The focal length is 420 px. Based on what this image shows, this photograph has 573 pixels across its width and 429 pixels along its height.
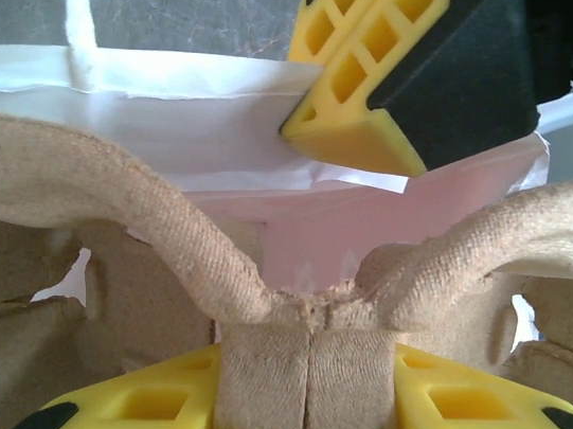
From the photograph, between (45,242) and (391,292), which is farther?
(45,242)

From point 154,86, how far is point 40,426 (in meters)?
0.068

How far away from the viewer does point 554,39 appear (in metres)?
0.096

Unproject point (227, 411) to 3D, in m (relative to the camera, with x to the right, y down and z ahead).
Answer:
(-0.009, 0.029, 0.062)

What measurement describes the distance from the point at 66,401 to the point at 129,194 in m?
0.035

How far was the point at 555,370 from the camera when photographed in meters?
0.110

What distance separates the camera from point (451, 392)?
2.76 inches

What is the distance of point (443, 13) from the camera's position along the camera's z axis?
0.081m

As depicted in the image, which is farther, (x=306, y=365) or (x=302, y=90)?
(x=302, y=90)

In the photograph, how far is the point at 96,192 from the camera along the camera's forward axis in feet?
0.200

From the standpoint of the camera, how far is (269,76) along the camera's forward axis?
0.343 ft

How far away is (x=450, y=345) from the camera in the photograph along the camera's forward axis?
0.355ft

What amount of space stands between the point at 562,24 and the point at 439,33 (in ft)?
0.123

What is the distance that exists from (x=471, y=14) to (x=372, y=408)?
0.235ft

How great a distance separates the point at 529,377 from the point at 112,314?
0.369 ft

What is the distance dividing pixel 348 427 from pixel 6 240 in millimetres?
82

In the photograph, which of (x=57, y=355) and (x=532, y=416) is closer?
(x=532, y=416)

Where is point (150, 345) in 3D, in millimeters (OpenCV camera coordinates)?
(-32, 31, 101)

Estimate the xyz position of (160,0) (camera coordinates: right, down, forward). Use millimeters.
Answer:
(-123, -209, 404)

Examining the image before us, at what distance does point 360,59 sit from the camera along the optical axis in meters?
0.097

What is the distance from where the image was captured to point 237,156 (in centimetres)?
13.0
